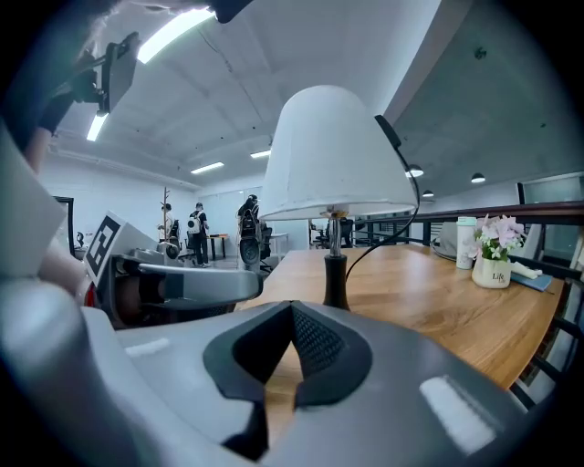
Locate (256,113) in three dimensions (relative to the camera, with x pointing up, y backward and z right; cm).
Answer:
(279.0, -258.8, -84.6)

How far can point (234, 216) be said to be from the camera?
4.637 m

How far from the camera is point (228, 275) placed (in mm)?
100

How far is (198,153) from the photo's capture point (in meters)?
3.719

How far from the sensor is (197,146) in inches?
132.24

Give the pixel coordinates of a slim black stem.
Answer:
(335,273)

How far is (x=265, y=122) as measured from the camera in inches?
115.11

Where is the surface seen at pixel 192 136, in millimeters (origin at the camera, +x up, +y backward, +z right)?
(2680, -2866, -2811)

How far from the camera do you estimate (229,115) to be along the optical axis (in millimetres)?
2497

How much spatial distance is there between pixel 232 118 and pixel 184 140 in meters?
1.679

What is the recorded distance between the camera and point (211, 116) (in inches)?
93.62

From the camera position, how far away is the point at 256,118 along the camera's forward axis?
2738mm
